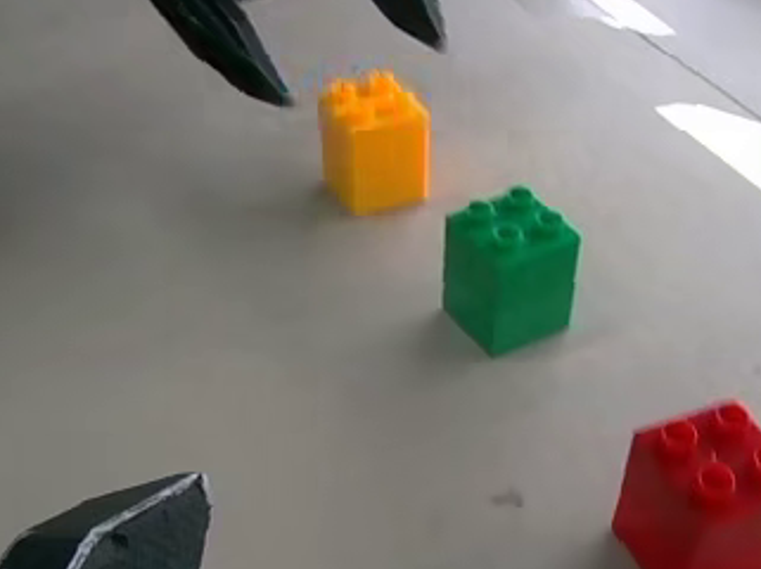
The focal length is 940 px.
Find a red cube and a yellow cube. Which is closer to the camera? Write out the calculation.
Red cube: at (710, 501), depth ≈ 20.5 cm
Yellow cube: at (378, 129), depth ≈ 32.3 cm
Comparison: 20.5 < 32.3
Closer: red cube
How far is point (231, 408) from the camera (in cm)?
27.4
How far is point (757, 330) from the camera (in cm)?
30.1
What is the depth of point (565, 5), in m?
0.483
